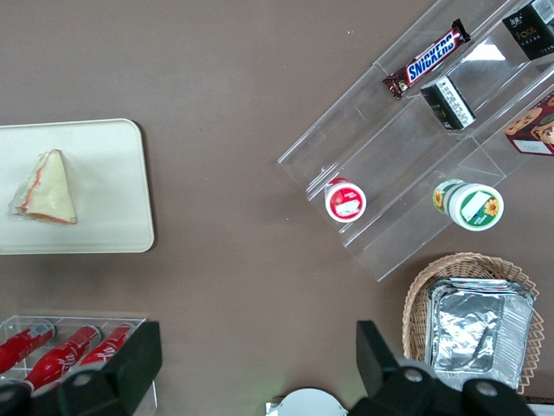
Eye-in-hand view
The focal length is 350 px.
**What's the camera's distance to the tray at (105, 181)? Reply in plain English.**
In this image, the depth of the tray at (105, 181) is roughly 62.7 centimeters.

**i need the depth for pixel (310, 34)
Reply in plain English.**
From the lens, pixel (310, 34) is about 54.5 centimeters away.

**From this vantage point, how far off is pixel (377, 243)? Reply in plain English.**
The camera sees pixel (377, 243) at a depth of 60.3 centimeters.

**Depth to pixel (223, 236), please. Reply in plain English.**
Looking through the camera, pixel (223, 236) is about 63.3 centimeters away.

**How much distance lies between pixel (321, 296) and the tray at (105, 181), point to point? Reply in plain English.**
From pixel (321, 296) to the tray at (105, 181) it is 45.1 centimeters.

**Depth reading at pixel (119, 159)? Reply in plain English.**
From the look of it, pixel (119, 159) is 61.5 centimeters from the camera.

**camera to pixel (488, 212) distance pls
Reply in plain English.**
In this image, the depth of pixel (488, 212) is roughly 36.5 centimeters.

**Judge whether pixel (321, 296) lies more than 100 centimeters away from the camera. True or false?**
False

